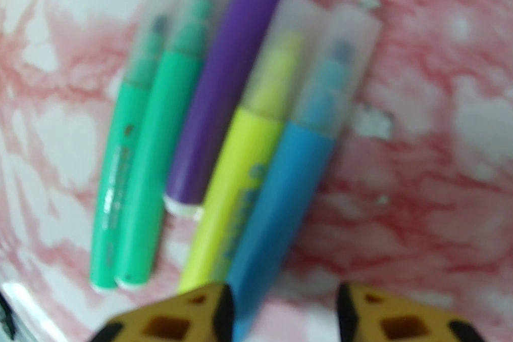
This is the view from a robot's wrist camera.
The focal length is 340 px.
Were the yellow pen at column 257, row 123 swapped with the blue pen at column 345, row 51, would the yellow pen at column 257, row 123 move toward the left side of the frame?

No

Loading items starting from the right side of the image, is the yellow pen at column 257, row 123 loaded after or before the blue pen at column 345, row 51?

After

